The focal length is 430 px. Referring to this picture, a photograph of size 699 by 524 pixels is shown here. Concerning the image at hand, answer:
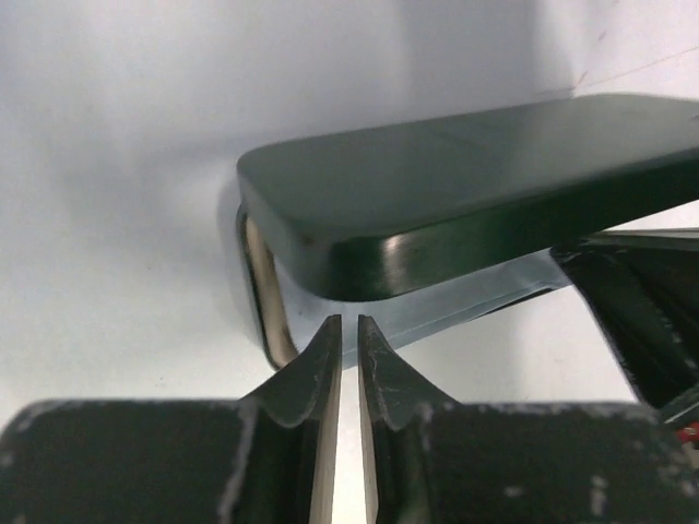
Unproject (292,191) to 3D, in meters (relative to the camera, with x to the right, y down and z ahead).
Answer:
(-0.014, -0.017, 0.100)

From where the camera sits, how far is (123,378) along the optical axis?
0.443ft

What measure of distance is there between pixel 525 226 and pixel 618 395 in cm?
24.8

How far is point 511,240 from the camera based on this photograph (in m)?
0.092

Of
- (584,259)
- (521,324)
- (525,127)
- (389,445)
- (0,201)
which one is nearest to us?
(389,445)

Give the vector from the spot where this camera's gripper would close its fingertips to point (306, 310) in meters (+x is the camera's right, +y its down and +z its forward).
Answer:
(-0.015, -0.001, 0.007)

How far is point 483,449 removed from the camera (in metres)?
0.032

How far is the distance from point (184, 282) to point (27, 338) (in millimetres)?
45

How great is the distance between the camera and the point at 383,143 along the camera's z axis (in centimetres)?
13.0

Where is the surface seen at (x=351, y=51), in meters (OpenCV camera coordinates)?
(-0.001, -0.070, 0.140)

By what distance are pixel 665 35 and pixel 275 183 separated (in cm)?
21.9

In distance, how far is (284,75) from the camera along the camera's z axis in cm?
13.2

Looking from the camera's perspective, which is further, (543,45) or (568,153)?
(543,45)

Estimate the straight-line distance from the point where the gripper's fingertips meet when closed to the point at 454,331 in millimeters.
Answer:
65

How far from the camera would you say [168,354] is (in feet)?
0.458

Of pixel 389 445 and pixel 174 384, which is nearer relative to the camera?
pixel 389 445

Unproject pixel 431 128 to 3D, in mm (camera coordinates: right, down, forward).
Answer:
(27, -46, 144)

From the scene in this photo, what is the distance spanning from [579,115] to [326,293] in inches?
4.97

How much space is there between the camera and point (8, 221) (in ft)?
0.366

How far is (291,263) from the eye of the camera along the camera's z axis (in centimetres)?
8.8

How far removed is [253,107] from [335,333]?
0.240 feet

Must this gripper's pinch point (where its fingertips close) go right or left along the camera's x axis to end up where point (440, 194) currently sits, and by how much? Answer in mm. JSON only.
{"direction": "right", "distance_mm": 21}

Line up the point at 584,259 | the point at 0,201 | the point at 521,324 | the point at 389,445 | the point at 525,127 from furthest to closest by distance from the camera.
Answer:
the point at 521,324 → the point at 584,259 → the point at 525,127 → the point at 0,201 → the point at 389,445

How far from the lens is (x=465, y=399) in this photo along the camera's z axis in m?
0.209

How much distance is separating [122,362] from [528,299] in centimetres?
17.4

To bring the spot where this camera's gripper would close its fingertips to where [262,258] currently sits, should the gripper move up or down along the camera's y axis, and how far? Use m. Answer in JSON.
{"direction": "up", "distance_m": 0.020}

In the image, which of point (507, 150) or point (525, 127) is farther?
point (525, 127)
